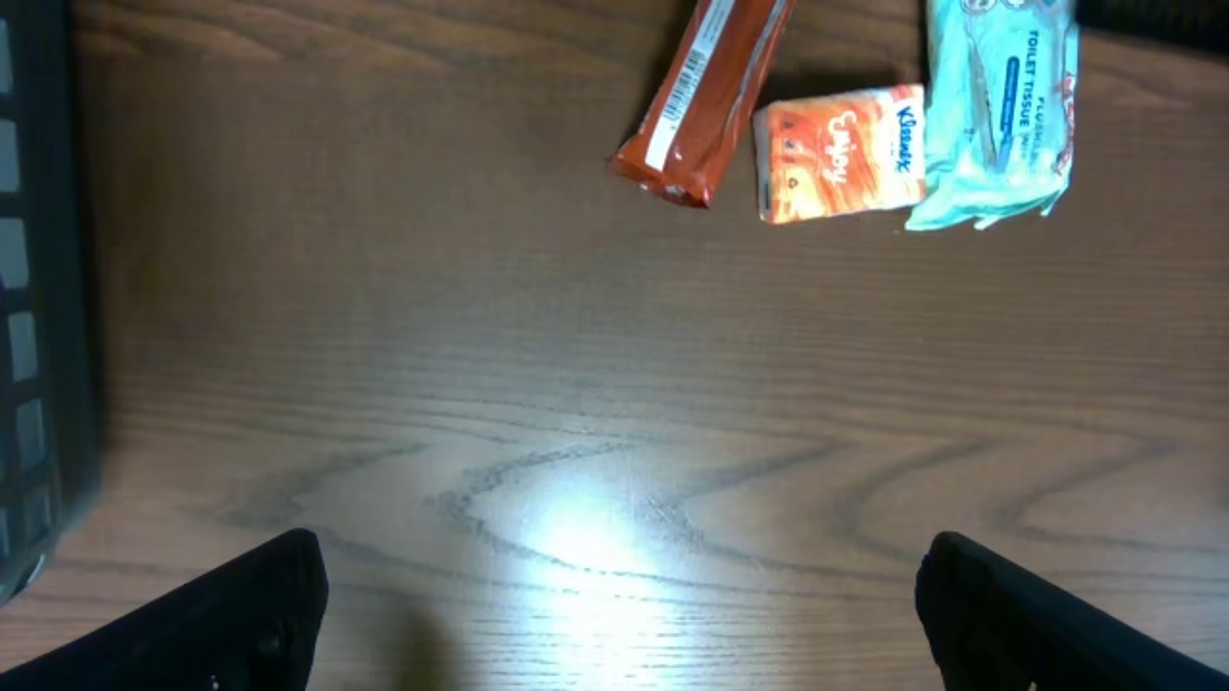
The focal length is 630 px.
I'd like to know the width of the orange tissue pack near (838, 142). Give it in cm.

5.2 cm

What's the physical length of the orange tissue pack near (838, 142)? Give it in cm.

7.5 cm

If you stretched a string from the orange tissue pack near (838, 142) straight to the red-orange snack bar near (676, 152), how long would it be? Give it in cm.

7.2 cm

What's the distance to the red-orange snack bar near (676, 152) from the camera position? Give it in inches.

11.1 in

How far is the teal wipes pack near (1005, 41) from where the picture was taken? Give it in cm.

26.3 cm

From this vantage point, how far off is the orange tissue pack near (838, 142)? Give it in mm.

277 mm

